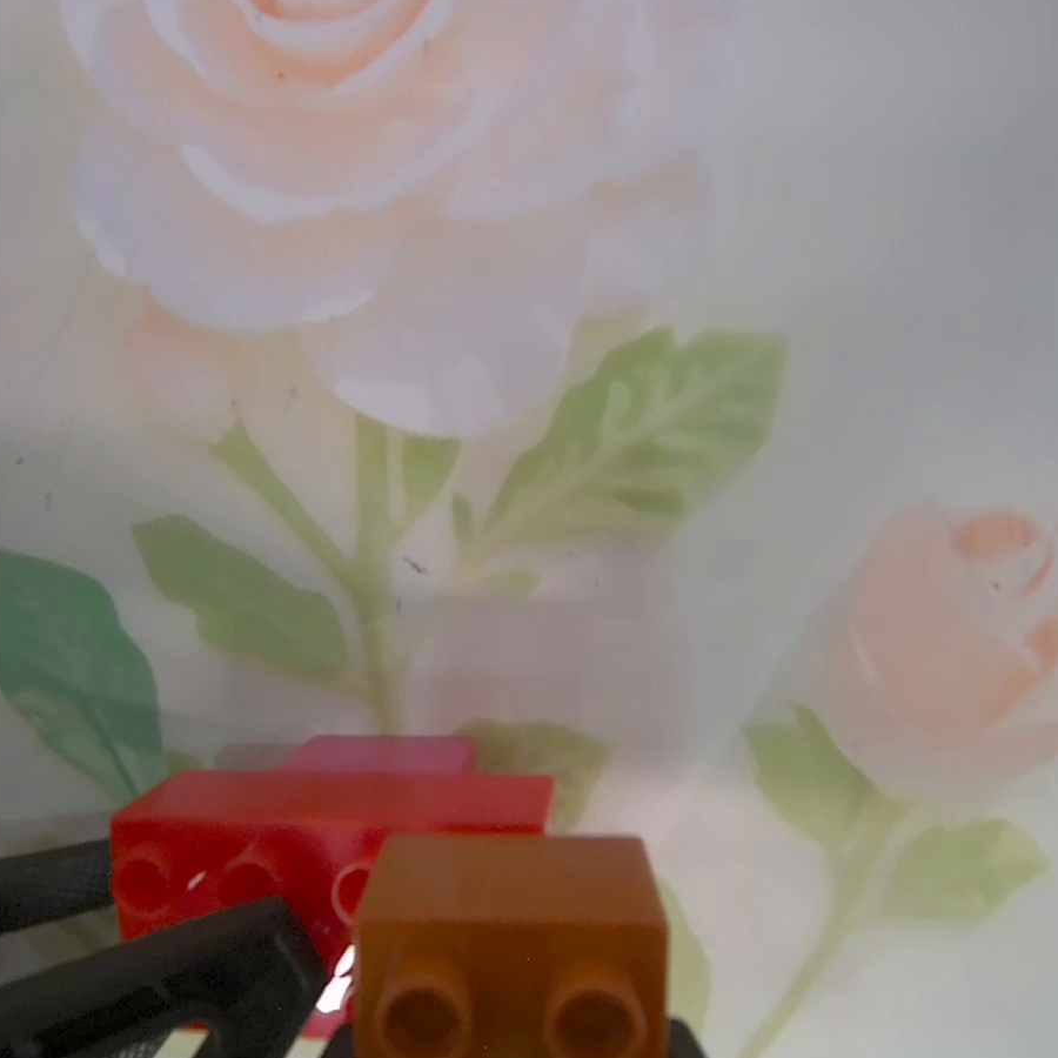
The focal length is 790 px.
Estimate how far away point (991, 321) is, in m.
0.13
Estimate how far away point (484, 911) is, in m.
0.08
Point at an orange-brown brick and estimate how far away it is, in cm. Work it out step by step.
Position in the image: (508, 932)
Edges: (357, 1033), (667, 1033)
Span in pixels = 667 − 357 = 310 px
Physical span ≈ 3.1 cm
Depth = focal length × physical span ÷ span in pixels = 790 × 3.1 ÷ 310 = 7.9 cm
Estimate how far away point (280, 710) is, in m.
0.15
